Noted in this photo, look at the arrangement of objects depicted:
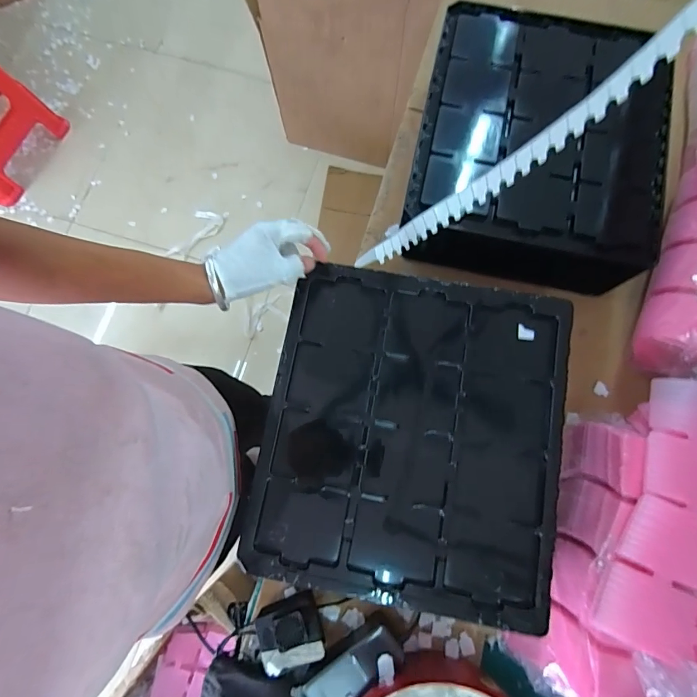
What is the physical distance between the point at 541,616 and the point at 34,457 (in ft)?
1.560

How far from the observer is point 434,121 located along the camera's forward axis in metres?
0.606

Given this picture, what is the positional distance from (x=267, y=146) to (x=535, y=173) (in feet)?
4.188

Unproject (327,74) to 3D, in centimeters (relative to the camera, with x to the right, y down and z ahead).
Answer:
(-6.2, -81.5, 123.8)

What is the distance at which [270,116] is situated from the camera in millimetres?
1577

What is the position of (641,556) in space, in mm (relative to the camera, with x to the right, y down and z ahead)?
(324, 229, 460)

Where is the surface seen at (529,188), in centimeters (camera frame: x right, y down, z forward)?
(25.0, -22.0, 57.3)

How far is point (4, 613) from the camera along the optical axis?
0.611ft

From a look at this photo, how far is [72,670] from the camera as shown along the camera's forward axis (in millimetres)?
204

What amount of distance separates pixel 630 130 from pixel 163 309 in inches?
53.71

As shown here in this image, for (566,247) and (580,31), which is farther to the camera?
(580,31)

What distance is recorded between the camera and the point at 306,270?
49.4 centimetres

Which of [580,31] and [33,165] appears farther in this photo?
[33,165]

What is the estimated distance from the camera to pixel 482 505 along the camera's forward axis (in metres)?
0.479

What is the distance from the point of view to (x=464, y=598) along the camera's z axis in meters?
0.444

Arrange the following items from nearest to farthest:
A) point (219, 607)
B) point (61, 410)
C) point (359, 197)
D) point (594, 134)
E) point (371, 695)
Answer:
point (61, 410) → point (371, 695) → point (594, 134) → point (219, 607) → point (359, 197)

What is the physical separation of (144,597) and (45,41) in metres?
2.166

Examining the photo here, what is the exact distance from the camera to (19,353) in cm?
21.6

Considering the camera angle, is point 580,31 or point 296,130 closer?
point 580,31

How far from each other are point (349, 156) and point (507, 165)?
3.947ft

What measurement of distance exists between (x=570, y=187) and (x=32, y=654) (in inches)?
27.71

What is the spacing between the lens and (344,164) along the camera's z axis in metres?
1.529

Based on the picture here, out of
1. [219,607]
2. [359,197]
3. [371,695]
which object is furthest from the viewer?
[359,197]
